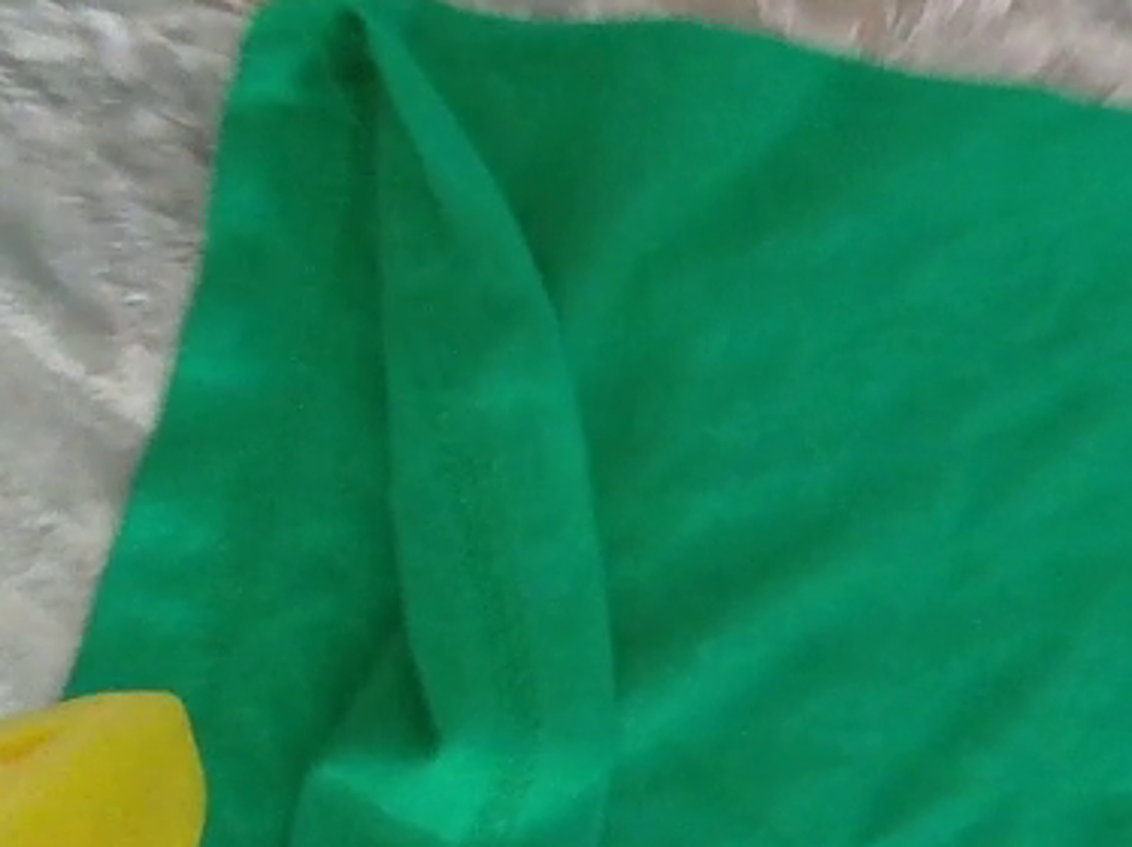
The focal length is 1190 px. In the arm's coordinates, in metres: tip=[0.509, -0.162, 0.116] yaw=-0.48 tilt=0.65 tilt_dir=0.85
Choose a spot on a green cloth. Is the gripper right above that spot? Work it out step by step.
Green cloth: at (758, 518)
Going straight down, the gripper lands at: (627, 652)
Gap right in the picture: about 0.020 m
Gap up in the picture: about 0.020 m
Picture right, in the arm's axes = (cos(yaw), sin(yaw)) = (cos(-0.48), sin(-0.48)) = (0.887, -0.462)
Picture up, in the arm's axes = (-sin(yaw), cos(yaw)) = (0.462, 0.887)
Move = gap right * picture right + gap up * picture up = 0.020 * (0.887, -0.462) + 0.020 * (0.462, 0.887) = (0.027, 0.009) m
Target = tip + move = (0.509, -0.162) + (0.027, 0.009) = (0.536, -0.153) m
Length of the move = sqrt(0.027^2 + 0.009^2) = 0.028 m
Lined up (within 0.02 m)? 0.028 >= 0.02, so no
